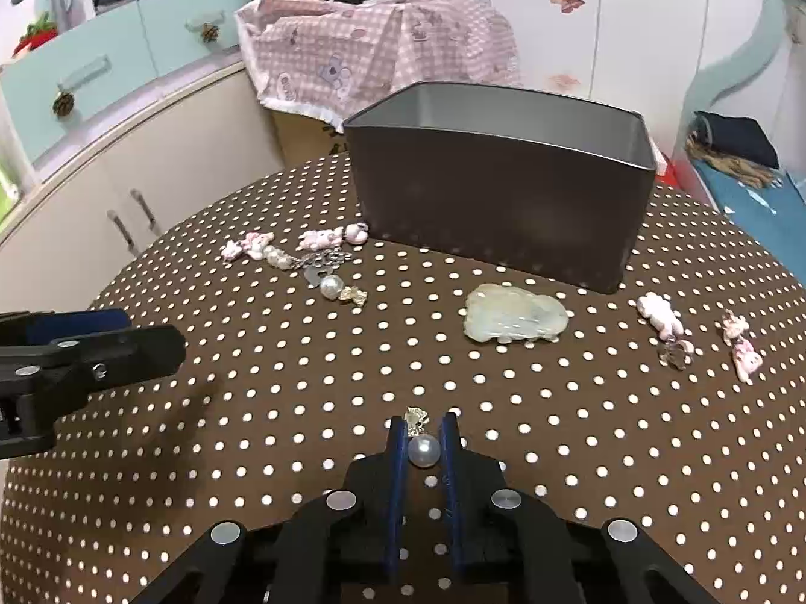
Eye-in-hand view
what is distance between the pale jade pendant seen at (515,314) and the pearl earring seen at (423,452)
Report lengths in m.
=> ~0.07 meters
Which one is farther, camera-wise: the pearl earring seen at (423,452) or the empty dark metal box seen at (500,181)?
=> the empty dark metal box
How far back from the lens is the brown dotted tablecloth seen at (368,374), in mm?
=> ~150 millimeters
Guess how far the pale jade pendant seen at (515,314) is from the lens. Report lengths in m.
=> ~0.15 meters
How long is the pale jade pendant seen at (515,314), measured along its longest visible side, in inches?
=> ~2 inches
